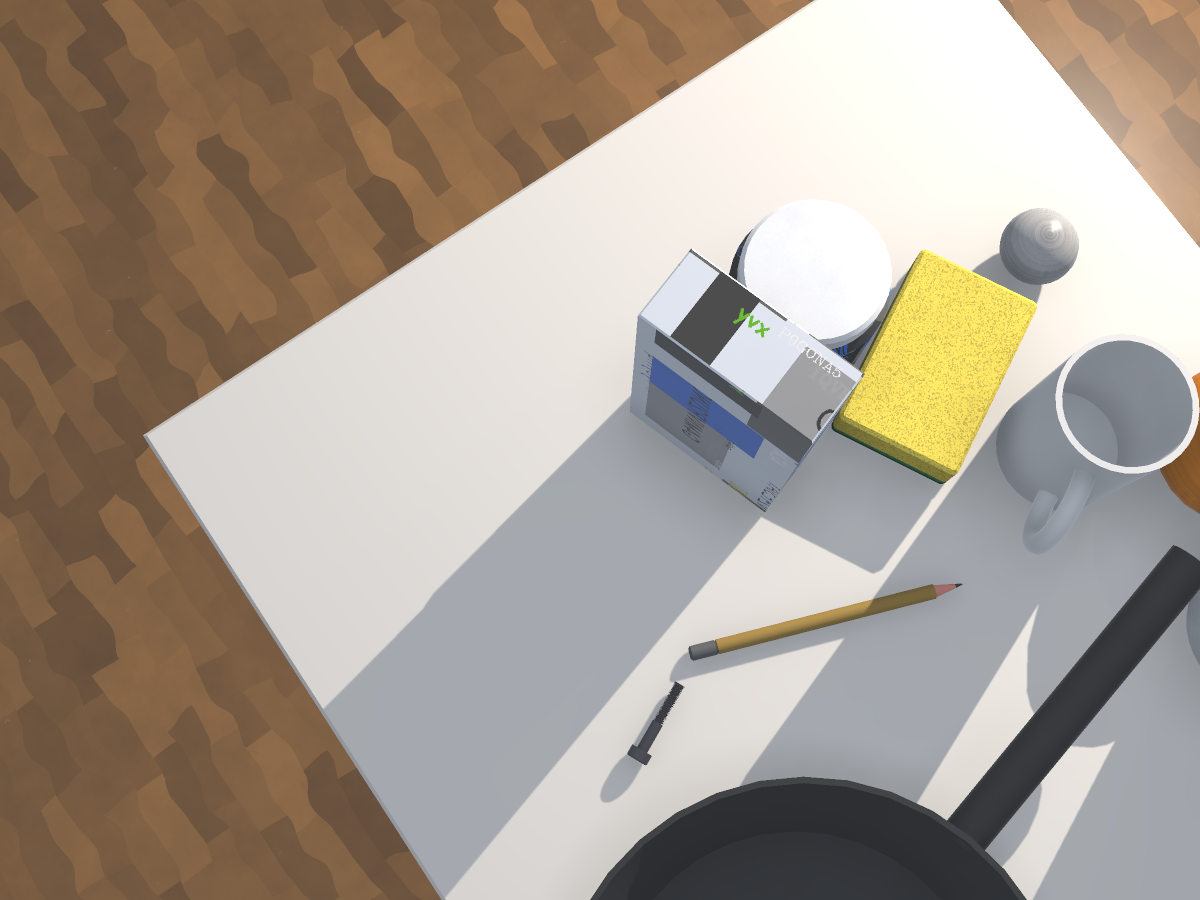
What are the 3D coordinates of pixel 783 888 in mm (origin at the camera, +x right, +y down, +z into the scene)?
(90, 214, 717)

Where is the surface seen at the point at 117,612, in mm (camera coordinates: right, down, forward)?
(-538, 181, 1634)

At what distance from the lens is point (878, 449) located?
75.7cm

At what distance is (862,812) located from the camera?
0.700 metres

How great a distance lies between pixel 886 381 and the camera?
742 millimetres

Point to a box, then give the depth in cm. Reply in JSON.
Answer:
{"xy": [734, 379], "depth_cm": 59.3}

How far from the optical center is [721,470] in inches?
29.19

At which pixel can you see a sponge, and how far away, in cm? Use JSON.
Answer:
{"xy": [935, 367], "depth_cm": 74.4}

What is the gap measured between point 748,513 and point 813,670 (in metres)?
0.086

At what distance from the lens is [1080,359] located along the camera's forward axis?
69.5 cm

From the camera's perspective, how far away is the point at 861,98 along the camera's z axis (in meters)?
0.805

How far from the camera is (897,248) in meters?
0.787

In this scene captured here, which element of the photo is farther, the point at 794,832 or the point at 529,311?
the point at 529,311

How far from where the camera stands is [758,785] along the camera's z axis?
2.254 ft

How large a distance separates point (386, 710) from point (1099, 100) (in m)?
1.355

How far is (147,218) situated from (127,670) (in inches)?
20.76

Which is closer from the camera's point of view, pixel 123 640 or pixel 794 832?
pixel 794 832

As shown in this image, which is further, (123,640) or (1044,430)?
(123,640)

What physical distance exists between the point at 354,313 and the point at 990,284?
0.332 m
